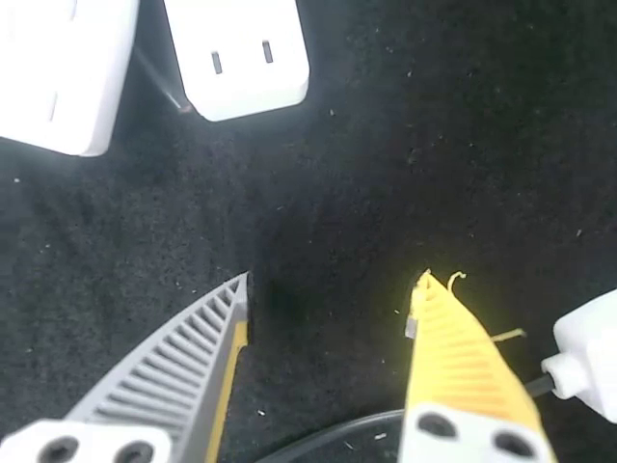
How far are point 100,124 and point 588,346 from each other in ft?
0.448

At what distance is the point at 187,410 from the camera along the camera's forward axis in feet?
0.262

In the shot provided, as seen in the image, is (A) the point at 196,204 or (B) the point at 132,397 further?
(A) the point at 196,204

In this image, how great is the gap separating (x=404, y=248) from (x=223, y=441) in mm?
82

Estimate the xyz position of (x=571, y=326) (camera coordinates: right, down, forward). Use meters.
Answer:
(0.076, 0.028, 0.122)

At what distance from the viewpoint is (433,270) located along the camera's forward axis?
13.3cm

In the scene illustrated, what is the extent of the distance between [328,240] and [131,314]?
0.063 meters

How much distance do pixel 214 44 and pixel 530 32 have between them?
9.1 centimetres

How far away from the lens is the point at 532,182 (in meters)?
0.131

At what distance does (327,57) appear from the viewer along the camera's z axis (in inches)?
4.99

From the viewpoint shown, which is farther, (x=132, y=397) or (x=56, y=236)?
(x=56, y=236)

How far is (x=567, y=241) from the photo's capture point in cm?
13.3

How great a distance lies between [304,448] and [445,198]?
0.088 metres

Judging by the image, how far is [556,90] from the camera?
0.128 meters

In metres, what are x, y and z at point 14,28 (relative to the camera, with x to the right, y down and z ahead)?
(-0.062, -0.043, 0.096)

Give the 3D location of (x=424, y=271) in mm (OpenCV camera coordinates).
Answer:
(39, 14, 133)

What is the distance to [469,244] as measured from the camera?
0.434ft

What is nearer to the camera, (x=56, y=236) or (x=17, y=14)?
(x=17, y=14)

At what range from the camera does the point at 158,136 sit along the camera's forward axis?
0.420 ft

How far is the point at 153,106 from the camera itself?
127 mm
